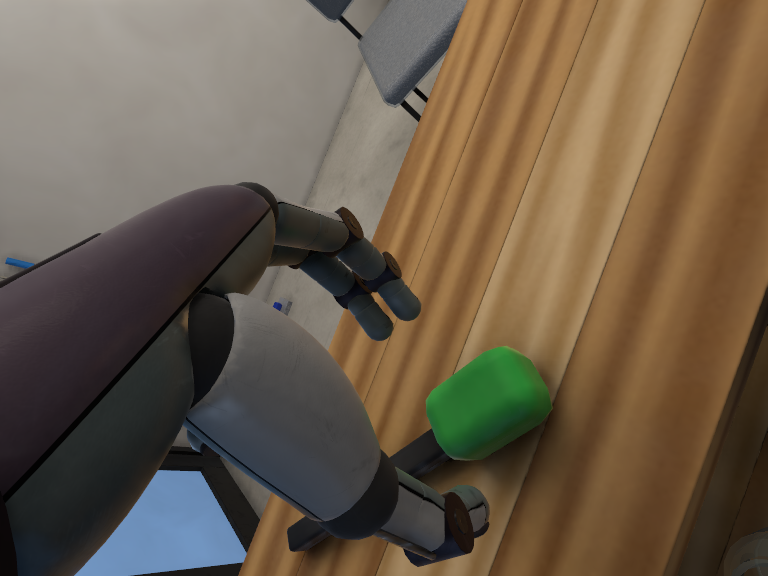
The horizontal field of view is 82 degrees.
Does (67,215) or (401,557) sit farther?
(67,215)

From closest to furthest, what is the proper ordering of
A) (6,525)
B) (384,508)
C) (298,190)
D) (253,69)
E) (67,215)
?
(6,525), (384,508), (67,215), (253,69), (298,190)

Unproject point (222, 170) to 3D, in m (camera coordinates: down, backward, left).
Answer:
(-0.596, -2.224, 0.819)

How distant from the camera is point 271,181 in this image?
2395 millimetres

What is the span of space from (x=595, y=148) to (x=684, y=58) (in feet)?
0.19

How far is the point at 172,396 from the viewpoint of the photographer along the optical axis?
69mm

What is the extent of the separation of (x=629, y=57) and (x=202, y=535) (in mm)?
2029

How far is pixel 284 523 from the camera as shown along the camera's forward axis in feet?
1.08

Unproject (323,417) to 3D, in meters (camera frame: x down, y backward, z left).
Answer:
(0.026, -0.088, 0.012)

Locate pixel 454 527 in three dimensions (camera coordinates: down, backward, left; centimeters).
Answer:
(6.8, -12.5, -2.0)

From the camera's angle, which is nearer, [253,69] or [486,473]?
[486,473]

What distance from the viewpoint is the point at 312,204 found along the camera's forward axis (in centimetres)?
249.5

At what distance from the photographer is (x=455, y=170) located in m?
0.32

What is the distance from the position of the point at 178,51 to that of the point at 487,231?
88.29 inches

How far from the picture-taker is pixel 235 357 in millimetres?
79

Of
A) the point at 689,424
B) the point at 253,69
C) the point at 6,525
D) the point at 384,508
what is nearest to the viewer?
the point at 6,525

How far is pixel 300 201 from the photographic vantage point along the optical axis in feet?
8.29

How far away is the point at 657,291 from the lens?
0.650ft

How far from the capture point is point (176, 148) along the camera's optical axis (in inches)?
81.66

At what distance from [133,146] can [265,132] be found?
2.089 feet

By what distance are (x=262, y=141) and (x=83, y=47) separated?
81.4 cm

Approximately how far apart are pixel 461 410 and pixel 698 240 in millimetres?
130
